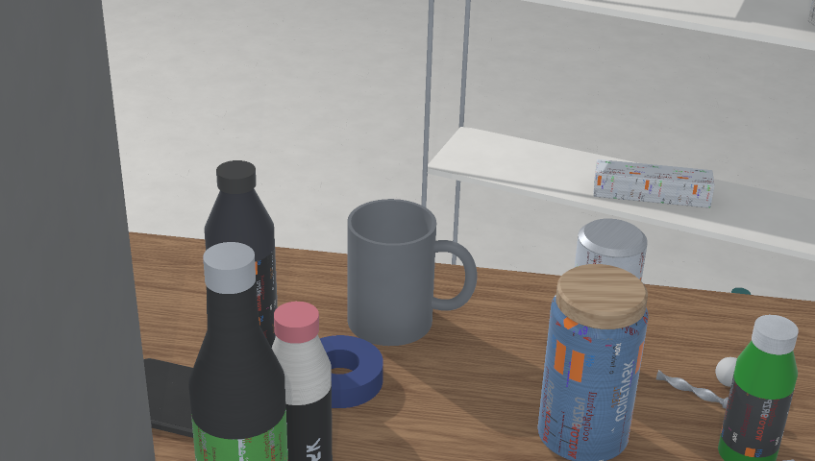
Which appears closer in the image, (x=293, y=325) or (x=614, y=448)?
(x=293, y=325)

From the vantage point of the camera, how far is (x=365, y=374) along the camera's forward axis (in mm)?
943

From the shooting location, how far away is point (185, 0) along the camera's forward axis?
334.6 centimetres

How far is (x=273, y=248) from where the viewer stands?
940 mm

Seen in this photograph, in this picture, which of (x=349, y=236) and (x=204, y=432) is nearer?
(x=204, y=432)

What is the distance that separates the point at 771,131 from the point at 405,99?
85.5 centimetres

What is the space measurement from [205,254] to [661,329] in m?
0.484

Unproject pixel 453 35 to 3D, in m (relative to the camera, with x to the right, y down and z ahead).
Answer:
(0.122, -0.524, 3.181)

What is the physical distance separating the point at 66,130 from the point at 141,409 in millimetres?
264

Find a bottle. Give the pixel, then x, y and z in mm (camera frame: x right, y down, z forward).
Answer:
(305, 381), at (-69, 101, 796)

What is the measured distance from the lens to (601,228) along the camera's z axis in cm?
92.0

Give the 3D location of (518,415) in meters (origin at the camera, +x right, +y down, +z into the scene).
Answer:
(0.087, 0.146, 0.934)

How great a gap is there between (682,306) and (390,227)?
10.78 inches

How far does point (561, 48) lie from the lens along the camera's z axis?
10.242ft

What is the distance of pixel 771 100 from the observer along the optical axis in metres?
2.883

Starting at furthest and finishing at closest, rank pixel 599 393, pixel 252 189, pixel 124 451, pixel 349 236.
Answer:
1. pixel 349 236
2. pixel 252 189
3. pixel 599 393
4. pixel 124 451

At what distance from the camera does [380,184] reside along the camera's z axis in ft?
8.148

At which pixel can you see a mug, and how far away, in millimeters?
(397, 272), 966 millimeters

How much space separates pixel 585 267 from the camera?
0.861 metres
